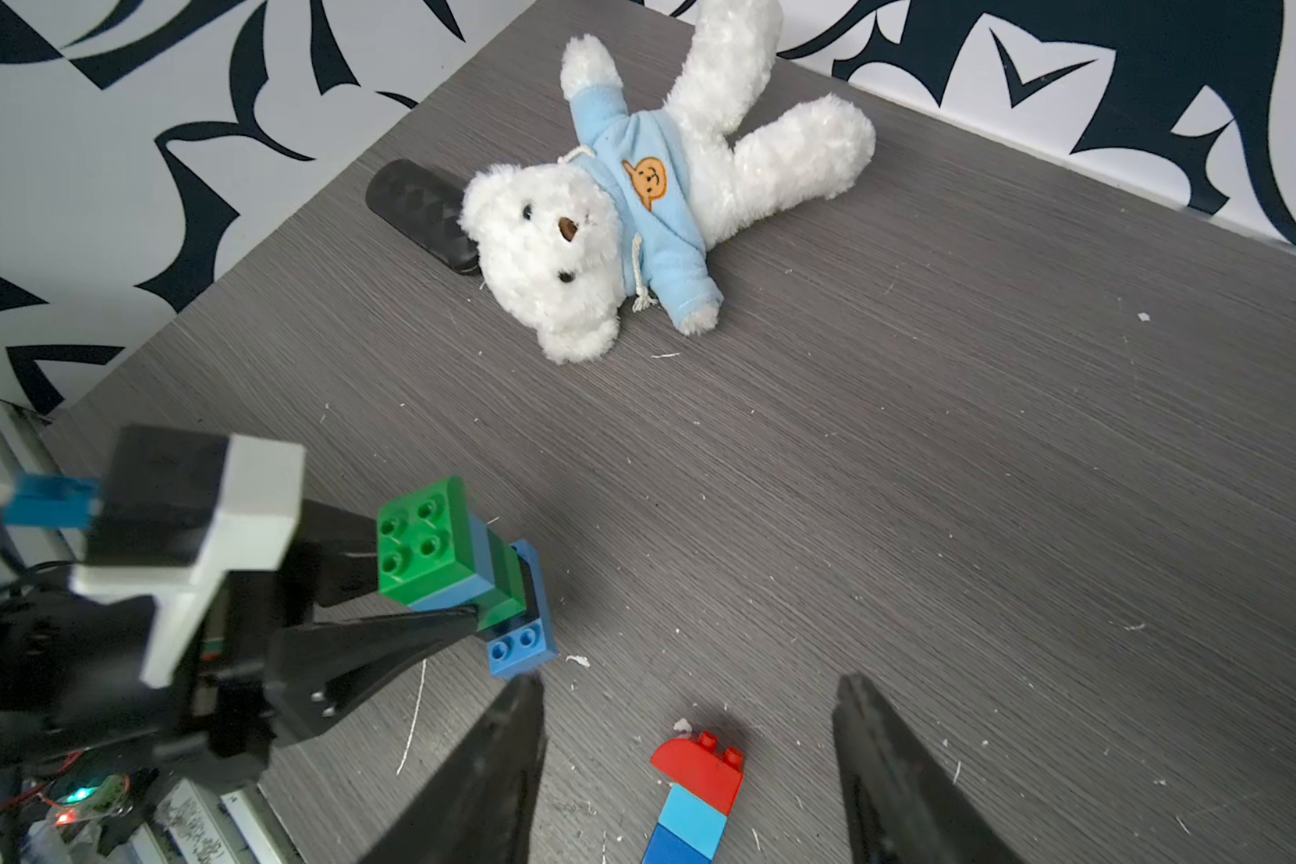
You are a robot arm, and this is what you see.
If the camera image were flipped horizontally, on which side of the blue brick at [687, 816] would the green brick at [426, 560] appear, left or right?
Right
If someone at the camera is told to take the rightmost of the two, which do they pick, the green brick at [426, 560] or the blue brick at [687, 816]?
The blue brick
